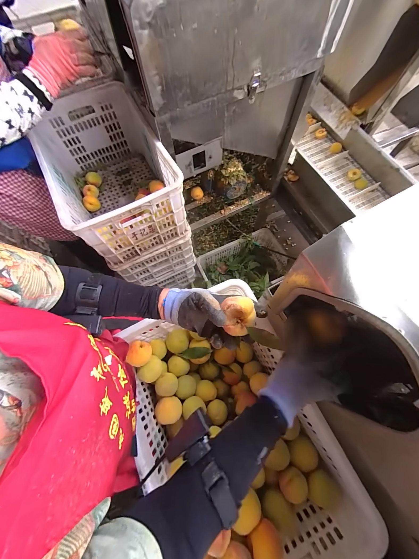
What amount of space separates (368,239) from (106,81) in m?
0.991

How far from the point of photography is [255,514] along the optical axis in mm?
415

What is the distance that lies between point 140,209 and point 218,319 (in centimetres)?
44.0

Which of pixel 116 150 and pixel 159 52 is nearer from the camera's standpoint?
pixel 159 52

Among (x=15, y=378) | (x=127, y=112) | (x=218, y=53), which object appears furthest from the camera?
(x=127, y=112)

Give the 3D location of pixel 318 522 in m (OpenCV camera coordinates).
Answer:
(0.219, 0.489, 0.424)

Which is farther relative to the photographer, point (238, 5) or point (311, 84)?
point (311, 84)

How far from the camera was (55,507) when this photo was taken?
0.555ft

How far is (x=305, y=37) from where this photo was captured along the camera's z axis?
23.22 inches

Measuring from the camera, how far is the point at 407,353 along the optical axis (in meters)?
0.178

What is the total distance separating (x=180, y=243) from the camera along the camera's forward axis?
0.853 m

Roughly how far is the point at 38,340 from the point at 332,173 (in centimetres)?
152.7

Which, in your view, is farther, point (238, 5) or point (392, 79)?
point (392, 79)

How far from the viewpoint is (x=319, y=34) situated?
0.595 m

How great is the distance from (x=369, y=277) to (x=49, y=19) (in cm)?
144.3

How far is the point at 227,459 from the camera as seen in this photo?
266 millimetres

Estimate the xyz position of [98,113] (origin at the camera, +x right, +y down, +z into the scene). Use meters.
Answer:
(-0.417, -0.623, 0.793)

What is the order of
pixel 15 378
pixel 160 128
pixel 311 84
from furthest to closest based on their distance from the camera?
pixel 311 84 > pixel 160 128 > pixel 15 378

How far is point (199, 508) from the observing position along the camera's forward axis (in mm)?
245

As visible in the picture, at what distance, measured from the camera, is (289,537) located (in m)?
0.430

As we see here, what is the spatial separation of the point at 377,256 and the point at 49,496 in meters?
0.348

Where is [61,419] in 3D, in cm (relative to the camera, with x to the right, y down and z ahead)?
(-13.8, 13.0, 19.7)

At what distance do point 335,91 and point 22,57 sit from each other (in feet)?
4.838
